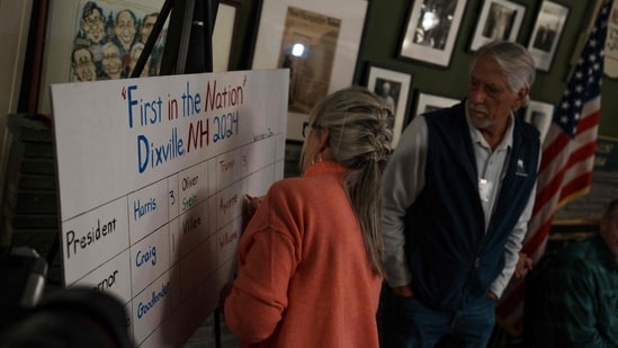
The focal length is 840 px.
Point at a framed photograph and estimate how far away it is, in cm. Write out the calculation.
Pixel: (392, 94)
Edges: (383, 68), (396, 144)
Size in pixels = √((396 - 383)² + (144 - 68)²) = 77 px
Real size ≈ 33.3 cm
Distance = focal length · real size / size in pixels = 840 · 33.3 / 77 = 363.3 cm
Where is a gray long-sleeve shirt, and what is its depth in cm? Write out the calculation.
Pixel: (413, 183)
Edges: (384, 203), (535, 189)
Size in pixels = √((535 - 384)² + (203 - 189)²) = 152 px
Real size ≈ 53.0 cm
Distance = focal length · real size / size in pixels = 840 · 53.0 / 152 = 292.9 cm
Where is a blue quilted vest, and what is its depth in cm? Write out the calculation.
Pixel: (459, 212)
Edges: (439, 309), (464, 104)
Size in pixels = √((464 - 439)² + (309 - 104)²) = 207 px
Real size ≈ 72.1 cm
Distance = focal length · real size / size in pixels = 840 · 72.1 / 207 = 292.6 cm
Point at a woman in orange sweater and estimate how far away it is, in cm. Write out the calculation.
Pixel: (318, 237)
Edges: (284, 345), (365, 90)
Size in pixels = √((365 - 284)² + (345 - 90)²) = 268 px
Real size ≈ 72.9 cm
Distance = focal length · real size / size in pixels = 840 · 72.9 / 268 = 228.5 cm
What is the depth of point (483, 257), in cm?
300.1
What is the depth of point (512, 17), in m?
4.022
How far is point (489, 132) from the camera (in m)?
3.009
